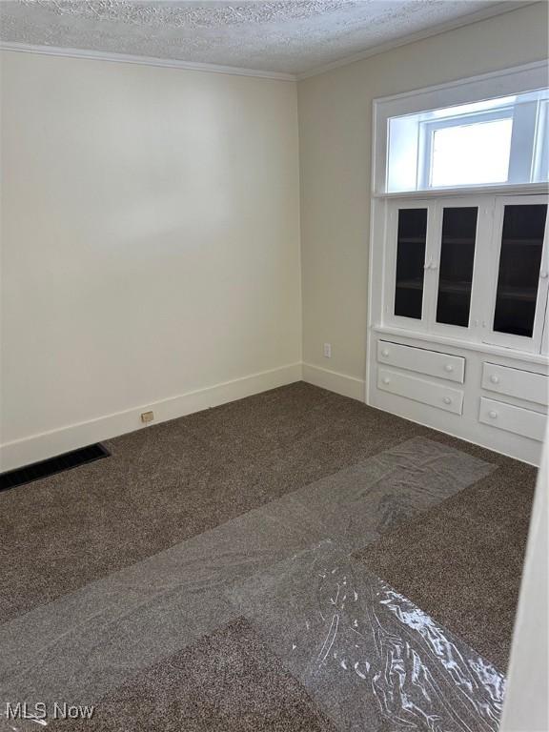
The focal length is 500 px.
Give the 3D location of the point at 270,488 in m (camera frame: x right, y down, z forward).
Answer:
(-0.02, 0.70, 2.86)

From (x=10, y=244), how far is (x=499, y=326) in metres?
2.91

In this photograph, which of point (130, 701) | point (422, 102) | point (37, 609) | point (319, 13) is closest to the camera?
point (130, 701)

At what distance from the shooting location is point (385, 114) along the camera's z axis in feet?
10.8

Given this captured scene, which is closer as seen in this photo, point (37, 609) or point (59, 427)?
point (37, 609)

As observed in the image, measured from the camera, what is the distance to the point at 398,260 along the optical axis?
11.4ft

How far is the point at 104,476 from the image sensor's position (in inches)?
120

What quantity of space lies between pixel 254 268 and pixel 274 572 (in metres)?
2.45

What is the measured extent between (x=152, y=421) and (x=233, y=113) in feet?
7.51

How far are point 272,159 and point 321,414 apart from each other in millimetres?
1990

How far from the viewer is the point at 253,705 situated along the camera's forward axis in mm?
1625

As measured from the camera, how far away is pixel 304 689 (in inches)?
65.9

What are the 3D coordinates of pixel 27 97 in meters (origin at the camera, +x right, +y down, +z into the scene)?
(-1.37, -1.49, 2.79)

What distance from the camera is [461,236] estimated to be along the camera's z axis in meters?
3.10

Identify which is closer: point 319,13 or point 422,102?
point 319,13

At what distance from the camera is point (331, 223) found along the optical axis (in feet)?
12.7

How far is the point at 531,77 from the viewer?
101 inches

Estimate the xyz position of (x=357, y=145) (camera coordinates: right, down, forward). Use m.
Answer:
(0.59, -1.55, 3.53)

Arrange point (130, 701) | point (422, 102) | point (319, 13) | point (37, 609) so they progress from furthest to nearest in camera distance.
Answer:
point (422, 102) > point (319, 13) > point (37, 609) > point (130, 701)

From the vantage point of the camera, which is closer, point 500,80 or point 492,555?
point 492,555

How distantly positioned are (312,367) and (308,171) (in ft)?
5.26

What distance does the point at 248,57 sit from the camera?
3.24 metres

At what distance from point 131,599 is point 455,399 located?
2.28m
